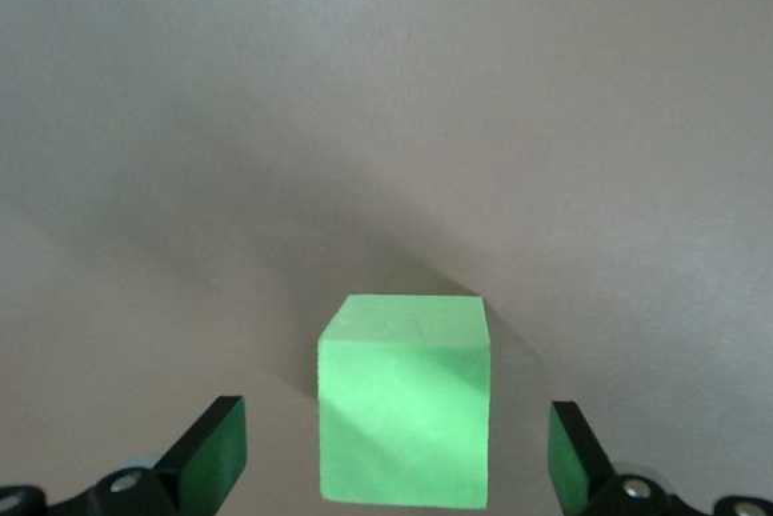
pre-approach end effector alignment for the green block located at (404, 402) - Right by 2 mm / up by 5 mm.
the green block located at (404, 402) offset from the jaw tips along pointing direction - 6 mm.
